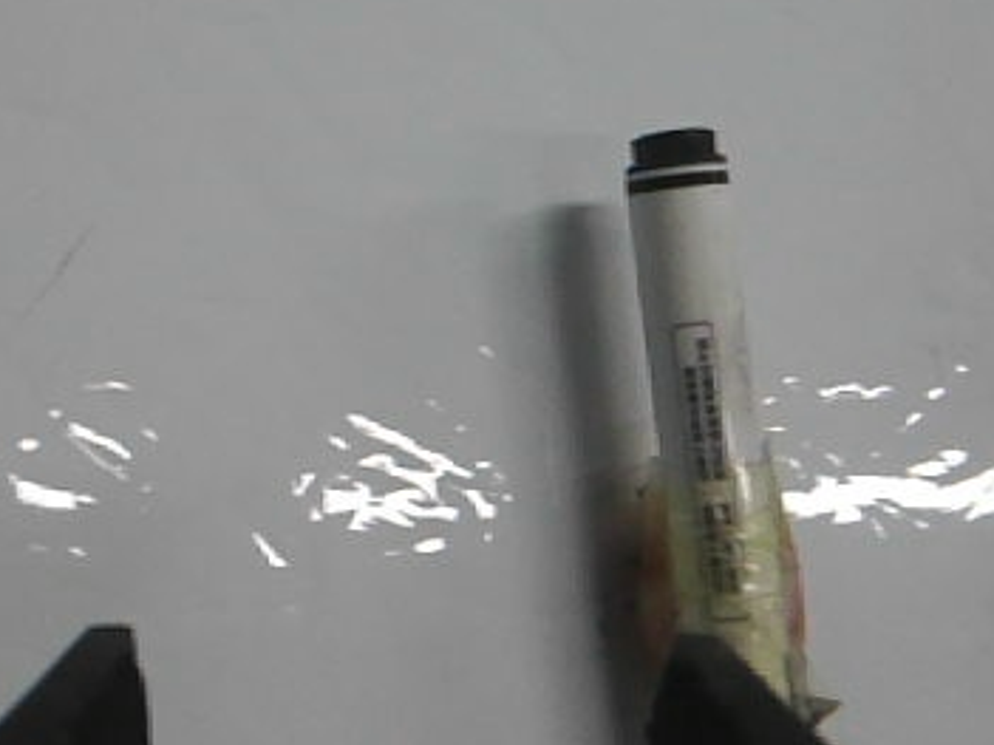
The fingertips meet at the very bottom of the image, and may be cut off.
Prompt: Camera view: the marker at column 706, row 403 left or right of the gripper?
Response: Right.

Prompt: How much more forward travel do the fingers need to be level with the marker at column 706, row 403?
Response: 10 cm.

